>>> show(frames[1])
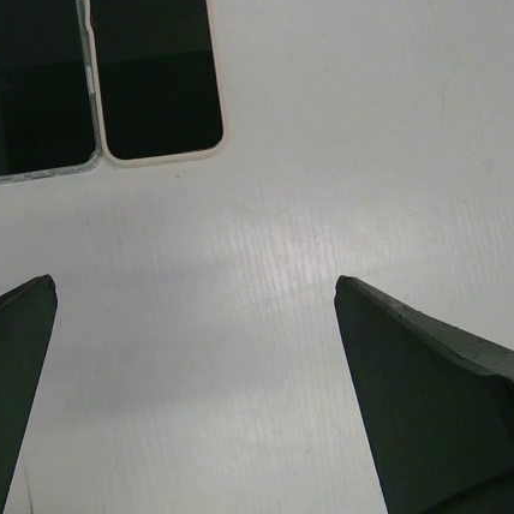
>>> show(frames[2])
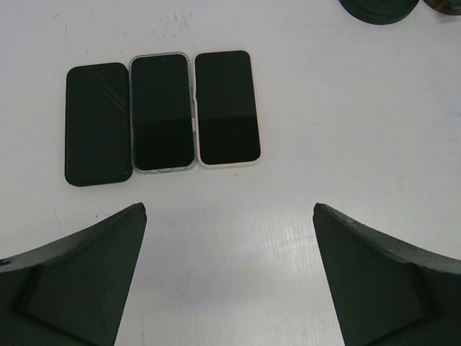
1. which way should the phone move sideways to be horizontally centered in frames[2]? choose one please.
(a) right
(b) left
a
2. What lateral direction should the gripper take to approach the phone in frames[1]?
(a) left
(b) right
a
